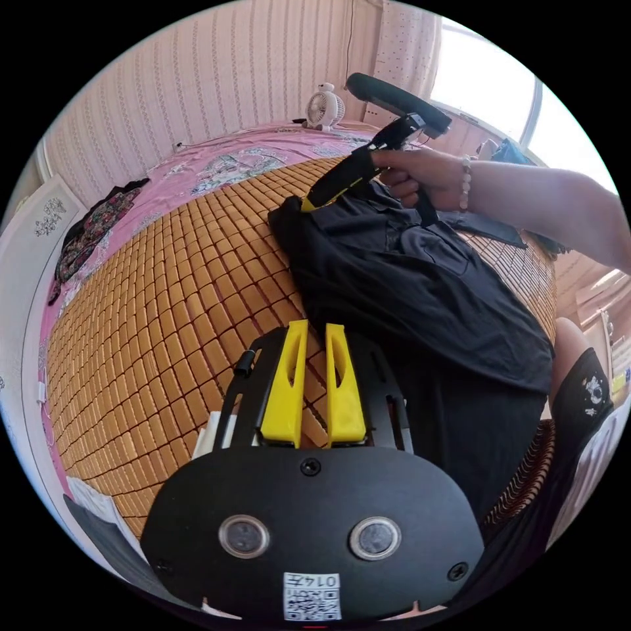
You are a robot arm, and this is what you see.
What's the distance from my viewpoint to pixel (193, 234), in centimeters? 28.0 centimeters
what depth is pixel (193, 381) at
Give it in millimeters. 174 millimeters
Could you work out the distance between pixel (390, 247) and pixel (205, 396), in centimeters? 31.7 centimeters
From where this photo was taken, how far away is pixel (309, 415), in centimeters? 16.6 centimeters
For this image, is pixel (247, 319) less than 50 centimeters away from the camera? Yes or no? yes
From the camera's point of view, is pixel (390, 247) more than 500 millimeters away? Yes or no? no
